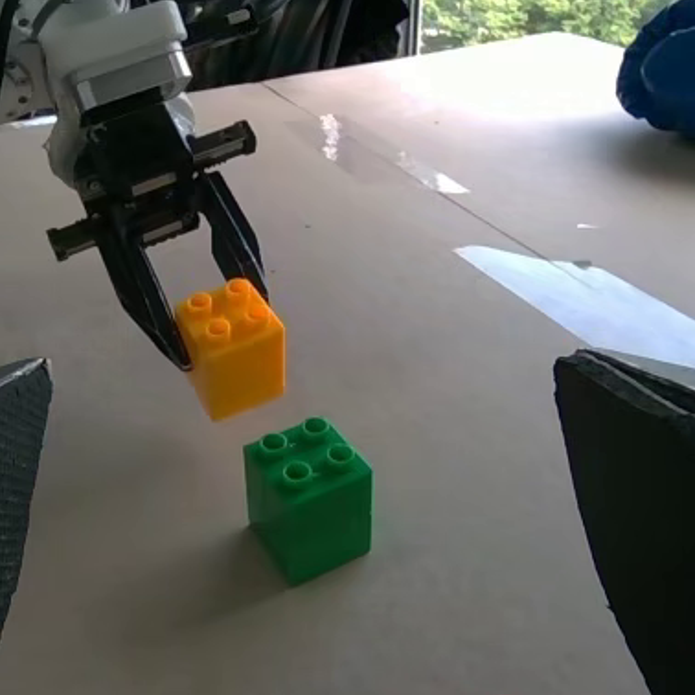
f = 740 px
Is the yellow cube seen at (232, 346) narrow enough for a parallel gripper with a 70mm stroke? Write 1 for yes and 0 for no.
1
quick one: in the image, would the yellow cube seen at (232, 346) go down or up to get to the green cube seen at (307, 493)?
down
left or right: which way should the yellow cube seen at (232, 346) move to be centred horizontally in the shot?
right
